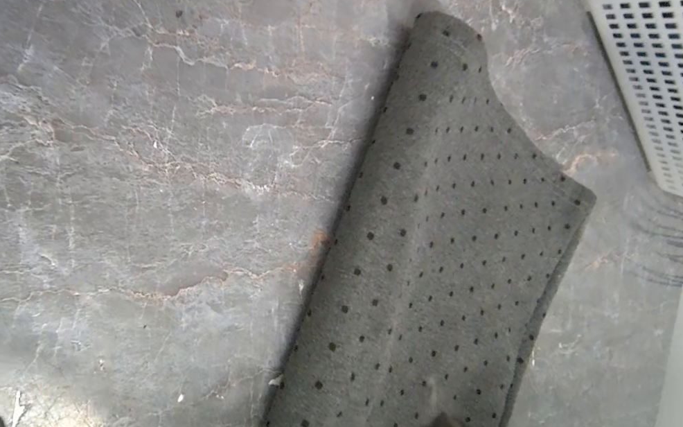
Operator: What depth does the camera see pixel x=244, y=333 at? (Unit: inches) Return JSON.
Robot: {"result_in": 10.5}
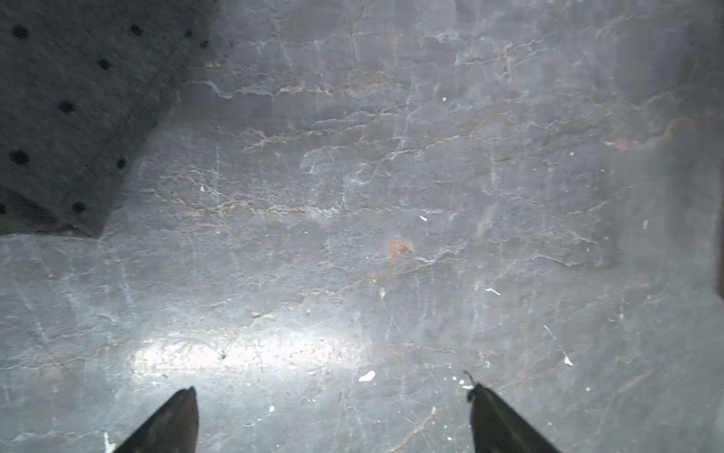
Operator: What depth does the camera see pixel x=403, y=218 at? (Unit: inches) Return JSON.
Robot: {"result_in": 8.3}
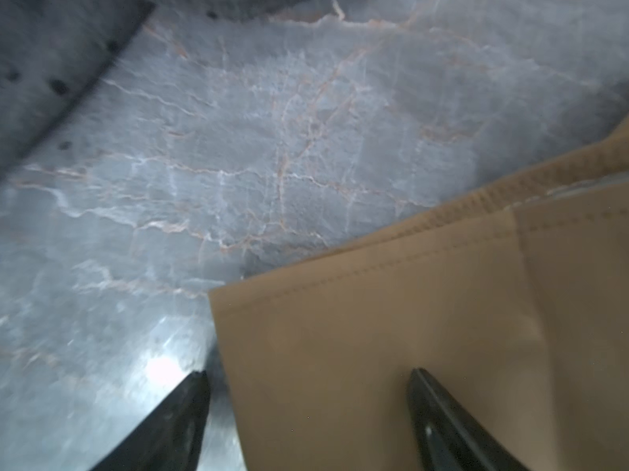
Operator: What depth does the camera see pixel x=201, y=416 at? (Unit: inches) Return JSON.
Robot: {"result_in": 3.5}
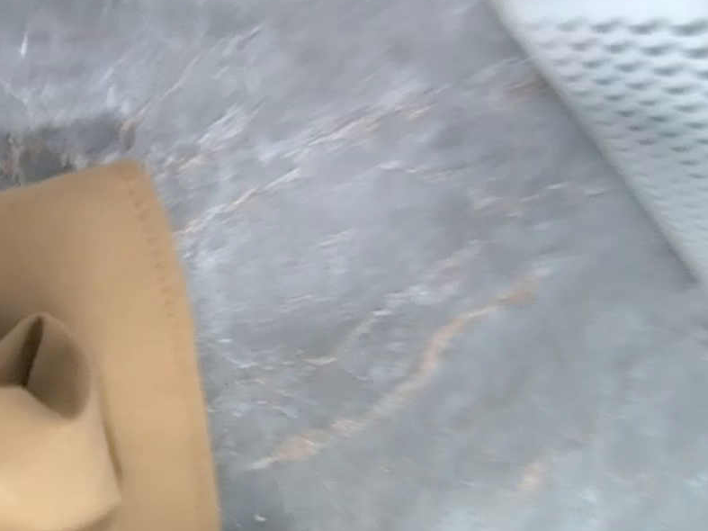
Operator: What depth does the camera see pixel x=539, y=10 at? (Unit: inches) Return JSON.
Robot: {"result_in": 9.9}
